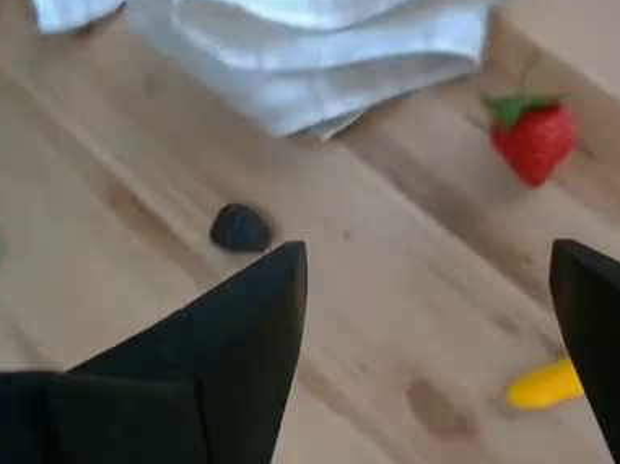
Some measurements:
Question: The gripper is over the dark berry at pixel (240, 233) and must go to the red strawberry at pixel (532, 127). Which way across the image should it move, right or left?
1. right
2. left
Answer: 1

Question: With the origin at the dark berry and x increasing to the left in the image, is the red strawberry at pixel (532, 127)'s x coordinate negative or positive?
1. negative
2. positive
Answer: 1

